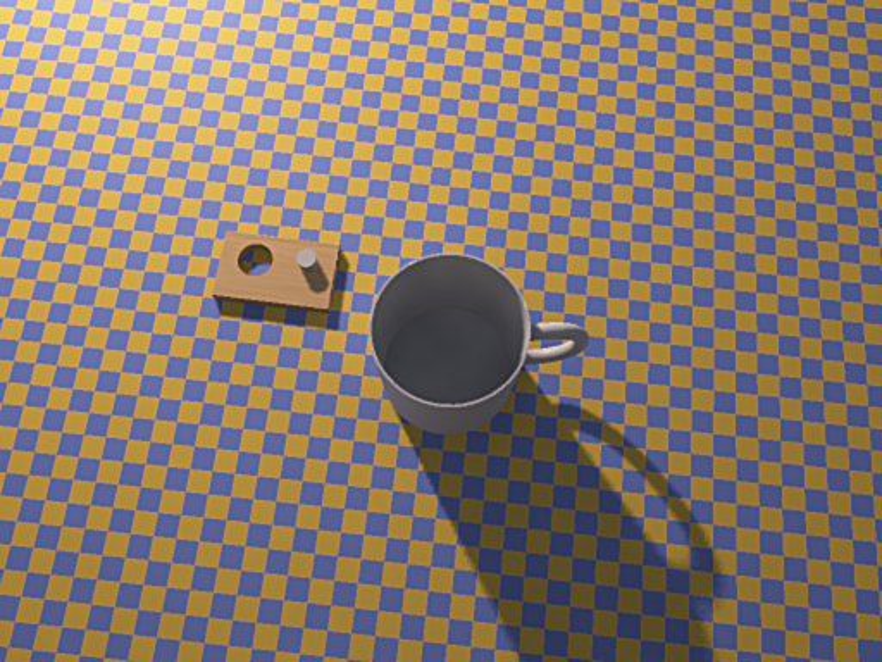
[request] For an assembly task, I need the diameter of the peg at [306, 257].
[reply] ~0.5in
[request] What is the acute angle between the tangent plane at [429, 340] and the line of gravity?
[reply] ~90°
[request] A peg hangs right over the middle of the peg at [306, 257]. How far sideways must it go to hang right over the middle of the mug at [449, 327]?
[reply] ~4.9in
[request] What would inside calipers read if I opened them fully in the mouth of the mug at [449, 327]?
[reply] ~3.6in
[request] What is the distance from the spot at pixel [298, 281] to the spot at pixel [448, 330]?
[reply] ~4.4in
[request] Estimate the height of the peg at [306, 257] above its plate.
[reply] ~0.4in
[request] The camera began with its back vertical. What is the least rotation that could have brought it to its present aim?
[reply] ~72°
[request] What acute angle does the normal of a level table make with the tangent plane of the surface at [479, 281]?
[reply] ~1°
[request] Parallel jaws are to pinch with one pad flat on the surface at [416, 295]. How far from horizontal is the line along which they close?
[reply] ~1°
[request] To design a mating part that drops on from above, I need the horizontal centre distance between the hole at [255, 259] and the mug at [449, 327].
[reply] ~6.2in
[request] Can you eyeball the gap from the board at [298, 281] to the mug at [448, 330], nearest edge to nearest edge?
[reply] ~1.8in
